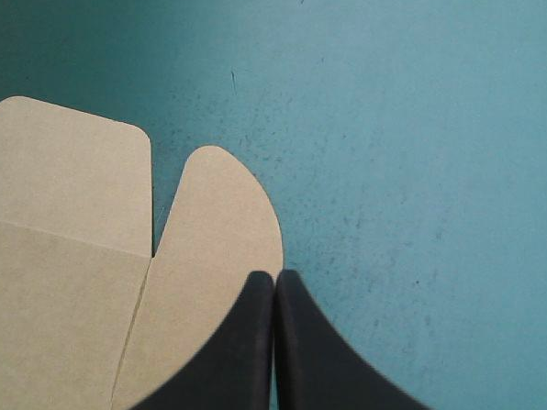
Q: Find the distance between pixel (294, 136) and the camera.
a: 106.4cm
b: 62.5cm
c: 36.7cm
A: c
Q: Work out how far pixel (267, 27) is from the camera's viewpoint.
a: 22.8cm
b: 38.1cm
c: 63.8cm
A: b
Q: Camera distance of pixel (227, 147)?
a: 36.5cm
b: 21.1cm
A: a
